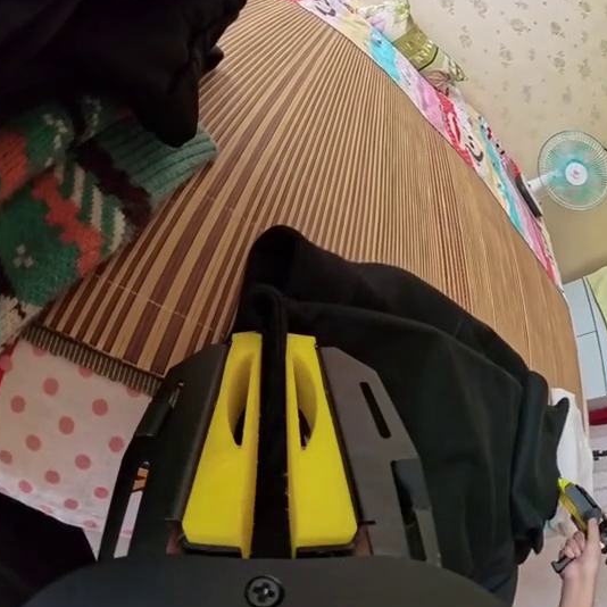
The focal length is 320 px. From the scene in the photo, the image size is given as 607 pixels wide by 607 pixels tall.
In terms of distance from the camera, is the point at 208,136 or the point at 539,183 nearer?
the point at 208,136

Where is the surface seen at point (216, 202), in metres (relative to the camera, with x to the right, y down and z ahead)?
(-0.075, -0.090, 0.271)

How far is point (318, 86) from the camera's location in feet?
1.607

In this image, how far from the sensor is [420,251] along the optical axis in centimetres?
48.1

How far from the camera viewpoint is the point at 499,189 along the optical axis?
112.0 cm

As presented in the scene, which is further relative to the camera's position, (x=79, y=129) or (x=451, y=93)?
(x=451, y=93)

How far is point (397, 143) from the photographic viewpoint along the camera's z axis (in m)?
0.597

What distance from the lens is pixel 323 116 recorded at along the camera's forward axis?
0.452 m

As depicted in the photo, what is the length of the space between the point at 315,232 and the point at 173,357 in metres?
0.203

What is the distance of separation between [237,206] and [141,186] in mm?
95

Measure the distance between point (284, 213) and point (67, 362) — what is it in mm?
237

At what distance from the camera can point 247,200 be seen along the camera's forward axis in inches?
11.58

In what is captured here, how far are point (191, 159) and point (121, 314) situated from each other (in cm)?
14.5

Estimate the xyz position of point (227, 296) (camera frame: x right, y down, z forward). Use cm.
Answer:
(-5.8, -0.6, 24.4)

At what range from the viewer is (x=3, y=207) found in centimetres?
14.0

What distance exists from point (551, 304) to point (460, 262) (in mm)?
848

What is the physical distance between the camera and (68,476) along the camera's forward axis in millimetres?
146

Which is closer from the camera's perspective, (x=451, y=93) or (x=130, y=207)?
(x=130, y=207)

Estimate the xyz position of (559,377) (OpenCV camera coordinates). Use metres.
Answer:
(0.884, 0.223, 0.879)

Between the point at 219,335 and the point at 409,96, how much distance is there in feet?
3.235

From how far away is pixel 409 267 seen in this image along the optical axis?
0.440 metres

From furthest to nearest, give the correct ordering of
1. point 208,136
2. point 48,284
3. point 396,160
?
point 396,160 > point 208,136 > point 48,284

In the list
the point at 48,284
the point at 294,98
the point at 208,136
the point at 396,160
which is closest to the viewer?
the point at 48,284
